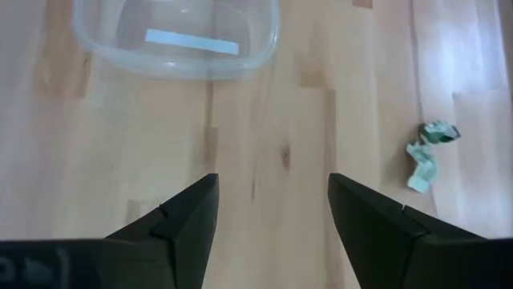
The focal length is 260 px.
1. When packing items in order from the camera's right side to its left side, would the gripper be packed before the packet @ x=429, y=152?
no
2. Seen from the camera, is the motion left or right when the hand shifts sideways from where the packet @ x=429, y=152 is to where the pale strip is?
left
